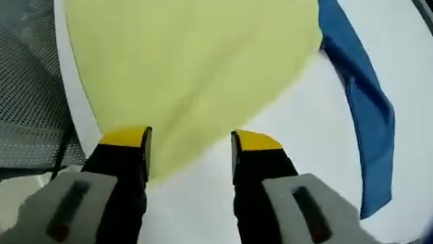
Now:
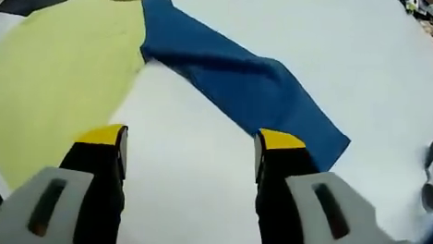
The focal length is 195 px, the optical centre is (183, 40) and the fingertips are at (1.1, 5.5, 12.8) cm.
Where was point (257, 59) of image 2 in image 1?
[382, 94]
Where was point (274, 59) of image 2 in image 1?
[391, 103]
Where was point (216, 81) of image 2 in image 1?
[358, 100]
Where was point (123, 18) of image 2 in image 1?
out of view
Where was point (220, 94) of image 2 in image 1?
[358, 115]
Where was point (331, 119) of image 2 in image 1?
[393, 176]
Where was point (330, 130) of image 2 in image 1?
[388, 184]
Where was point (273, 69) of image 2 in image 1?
[389, 111]
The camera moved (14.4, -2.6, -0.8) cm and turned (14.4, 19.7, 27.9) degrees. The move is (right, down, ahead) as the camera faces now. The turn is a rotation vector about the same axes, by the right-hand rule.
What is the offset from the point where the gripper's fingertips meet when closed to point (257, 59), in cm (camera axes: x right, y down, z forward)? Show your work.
Match in image 1: (382, 94)
Lens distortion: too large to triangulate
Estimated depth: about 24.9 cm
Right of the camera: about 9.9 cm
Down from the camera: about 2.5 cm
Offset = (right, down, depth) - fingertips = (9.9, 2.5, 24.9) - (1.1, 5.5, 12.8) = (8.8, -3.0, 12.1) cm
Would closing now pinch that exact spot? no
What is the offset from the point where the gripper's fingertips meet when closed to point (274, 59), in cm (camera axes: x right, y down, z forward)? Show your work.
Match in image 1: (391, 103)
Lens distortion: too large to triangulate
Estimated depth: about 24.8 cm
Right of the camera: about 12.6 cm
Down from the camera: about 2.6 cm
Offset = (right, down, depth) - fingertips = (12.6, 2.6, 24.8) - (1.1, 5.5, 12.8) = (11.5, -2.9, 12.0) cm
Would closing now pinch that exact spot? no
